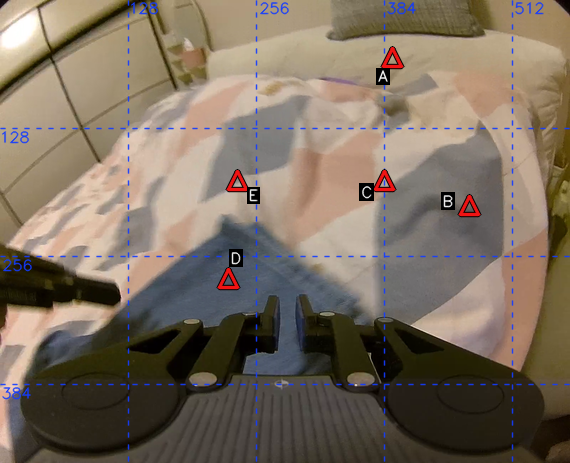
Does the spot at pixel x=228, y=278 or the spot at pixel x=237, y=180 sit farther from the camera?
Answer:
the spot at pixel x=237, y=180
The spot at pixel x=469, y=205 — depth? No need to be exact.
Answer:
roughly 8 in
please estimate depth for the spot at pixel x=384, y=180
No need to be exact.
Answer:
roughly 10 in
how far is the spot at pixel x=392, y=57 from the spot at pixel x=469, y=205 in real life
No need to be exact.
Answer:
roughly 19 in
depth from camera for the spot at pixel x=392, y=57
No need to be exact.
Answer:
roughly 18 in
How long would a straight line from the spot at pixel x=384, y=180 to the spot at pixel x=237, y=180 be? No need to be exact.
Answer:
roughly 7 in
